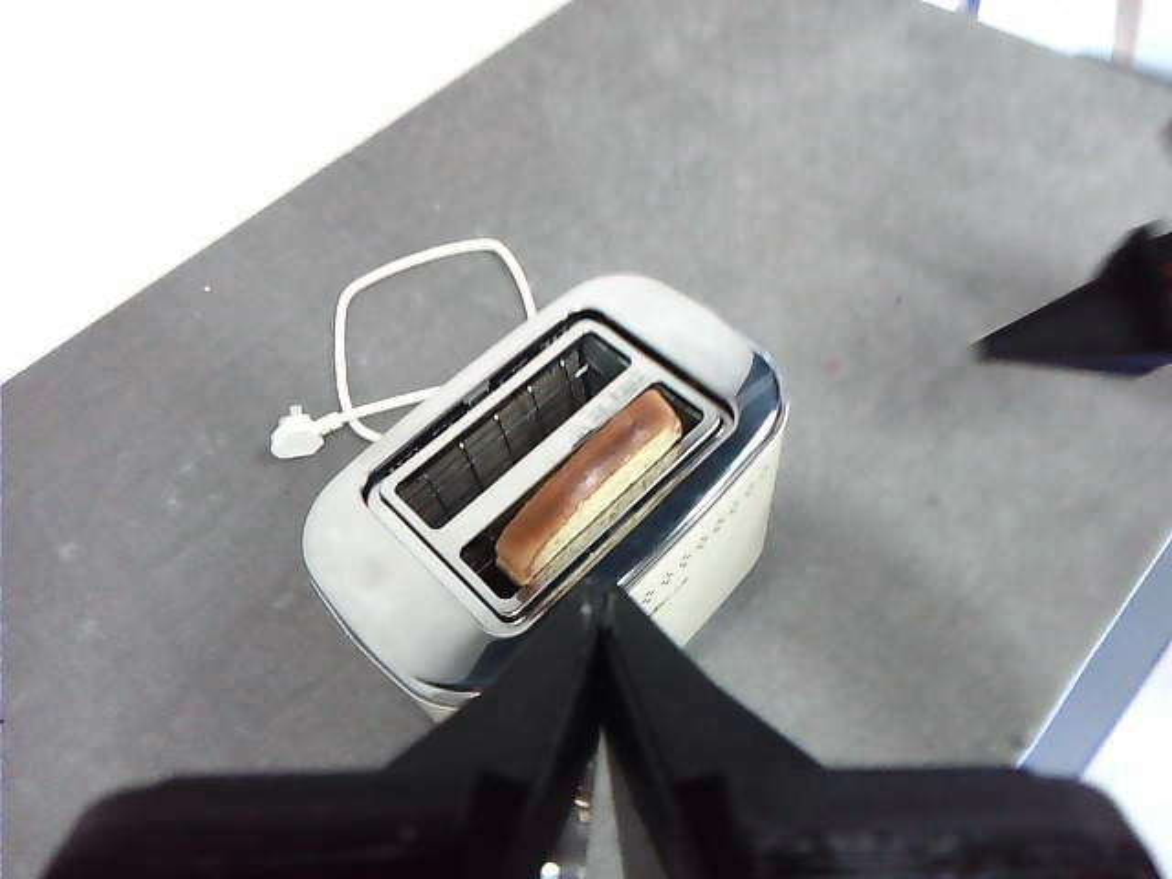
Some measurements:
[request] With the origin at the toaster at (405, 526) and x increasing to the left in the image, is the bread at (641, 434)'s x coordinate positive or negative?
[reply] negative
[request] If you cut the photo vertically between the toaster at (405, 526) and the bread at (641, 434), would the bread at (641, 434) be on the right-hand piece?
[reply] yes
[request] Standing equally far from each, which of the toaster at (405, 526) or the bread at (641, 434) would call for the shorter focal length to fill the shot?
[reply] the toaster
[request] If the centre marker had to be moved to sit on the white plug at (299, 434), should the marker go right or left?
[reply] left
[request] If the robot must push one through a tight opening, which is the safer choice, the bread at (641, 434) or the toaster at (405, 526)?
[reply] the bread
